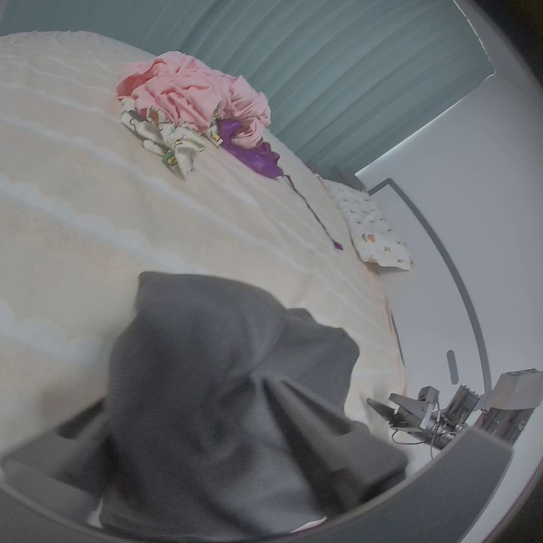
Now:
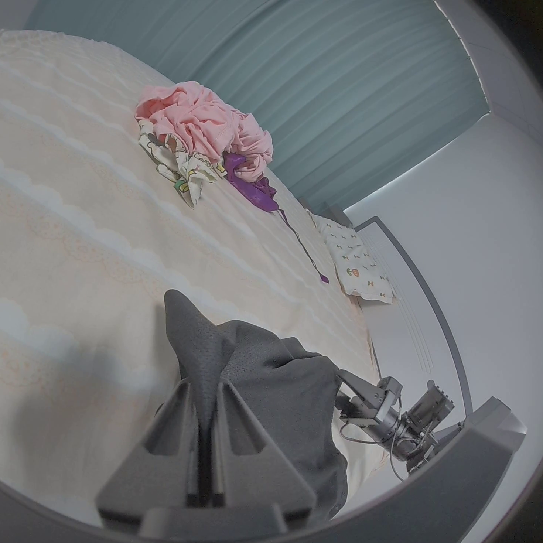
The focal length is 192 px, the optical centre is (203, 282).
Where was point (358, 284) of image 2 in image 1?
[375, 250]
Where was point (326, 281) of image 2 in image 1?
[340, 248]
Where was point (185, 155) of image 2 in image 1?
[171, 126]
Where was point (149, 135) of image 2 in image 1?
[130, 112]
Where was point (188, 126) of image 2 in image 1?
[170, 96]
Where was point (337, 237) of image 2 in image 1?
[350, 201]
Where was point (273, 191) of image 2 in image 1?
[276, 156]
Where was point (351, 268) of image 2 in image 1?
[366, 234]
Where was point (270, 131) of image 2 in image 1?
[267, 93]
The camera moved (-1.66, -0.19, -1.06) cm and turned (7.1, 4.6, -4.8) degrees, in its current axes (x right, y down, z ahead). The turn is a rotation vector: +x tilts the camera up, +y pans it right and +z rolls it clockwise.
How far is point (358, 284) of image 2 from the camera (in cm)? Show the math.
Same point in image 1: (375, 250)
Lens distortion: too large to triangulate
Depth by eye: about 79.6 cm
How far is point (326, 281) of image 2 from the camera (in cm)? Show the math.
Same point in image 1: (340, 248)
Lens distortion: too large to triangulate
Depth by eye: about 55.6 cm
